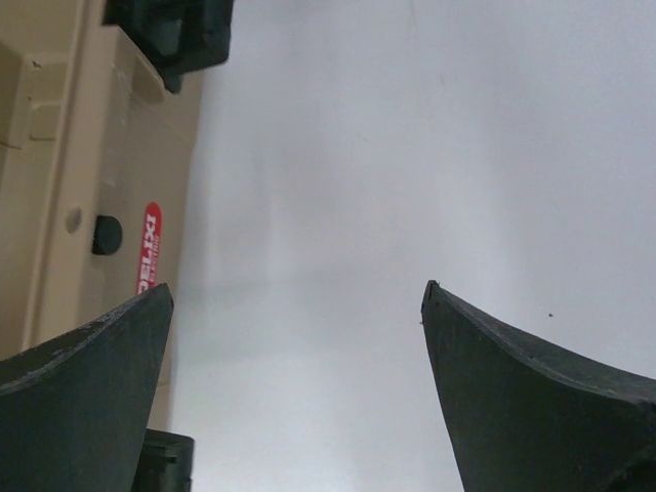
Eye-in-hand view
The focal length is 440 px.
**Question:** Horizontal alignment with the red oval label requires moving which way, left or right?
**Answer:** Left

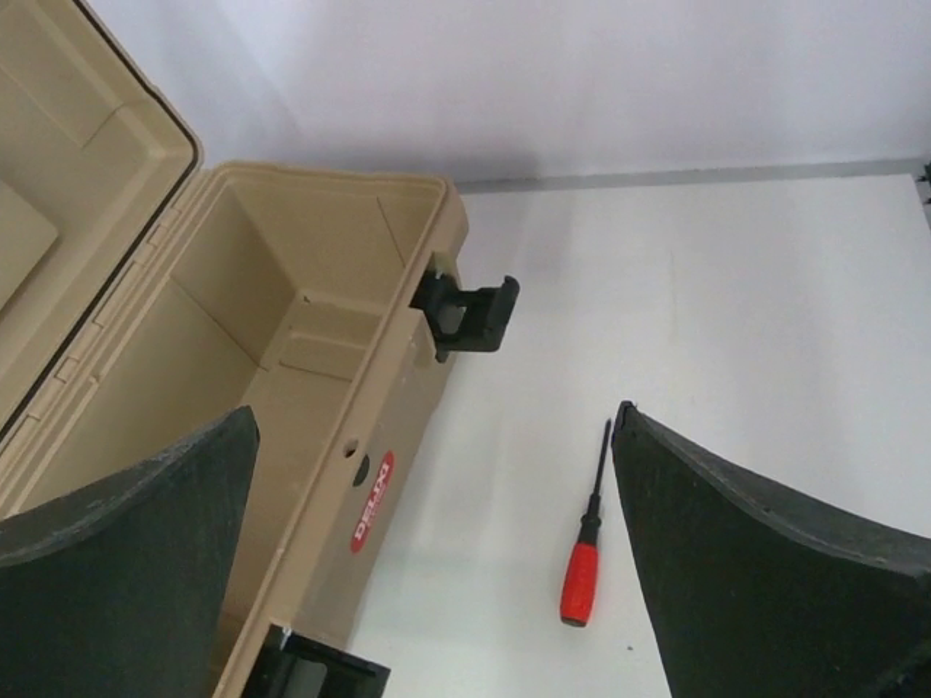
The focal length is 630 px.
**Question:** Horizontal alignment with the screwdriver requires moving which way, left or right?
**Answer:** Right

